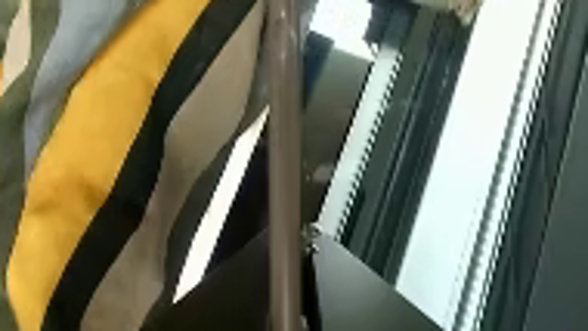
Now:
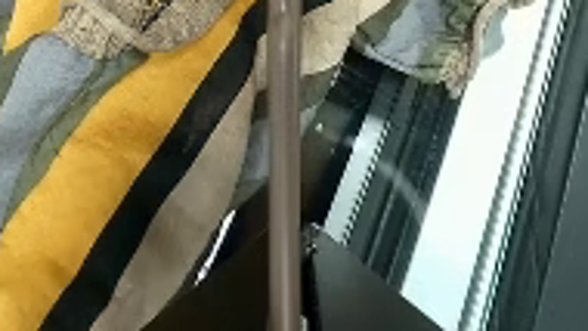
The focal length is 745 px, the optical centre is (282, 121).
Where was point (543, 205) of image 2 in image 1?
[557, 125]
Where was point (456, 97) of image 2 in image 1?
[467, 24]
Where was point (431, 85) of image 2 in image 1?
[443, 14]
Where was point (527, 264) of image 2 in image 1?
[543, 182]
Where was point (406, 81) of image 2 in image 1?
[419, 13]
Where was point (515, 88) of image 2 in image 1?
[527, 12]
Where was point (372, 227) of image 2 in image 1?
[391, 153]
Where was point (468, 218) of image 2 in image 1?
[484, 140]
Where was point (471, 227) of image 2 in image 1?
[487, 149]
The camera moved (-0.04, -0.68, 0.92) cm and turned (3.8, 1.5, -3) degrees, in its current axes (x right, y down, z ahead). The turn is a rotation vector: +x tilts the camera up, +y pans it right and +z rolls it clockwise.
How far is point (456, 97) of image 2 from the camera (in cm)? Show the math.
Same point in image 1: (467, 24)
Lens distortion: small
Without the rotation = (467, 24) rotated by (-3.8, -1.5, 3) degrees = (449, 83)
Shift in y = 83 - 97 = -14 px
Pixels from centre = 83 - 121 = -38 px
Depth = (focal length * move down - pixels from centre * move ahead) / shift = (745 * (-0.68) - (-38) * 0.92) / (-14) = (-506.6 - (-34.96)) / (-14) = -471.64 / (-14) = 33.7 cm
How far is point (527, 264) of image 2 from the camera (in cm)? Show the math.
Same point in image 1: (543, 182)
Lens distortion: small
Without the rotation = (543, 182) rotated by (-3.8, -1.5, 3) degrees = (519, 244)
Shift in y = 244 - 264 = -20 px
Pixels from centre = 244 - 121 = 123 px
Depth = (focal length * move down - pixels from centre * move ahead) / shift = (745 * (-0.68) - 123 * 0.92) / (-20) = (-506.6 - 113.16) / (-20) = -619.76 / (-20) = 31.0 cm
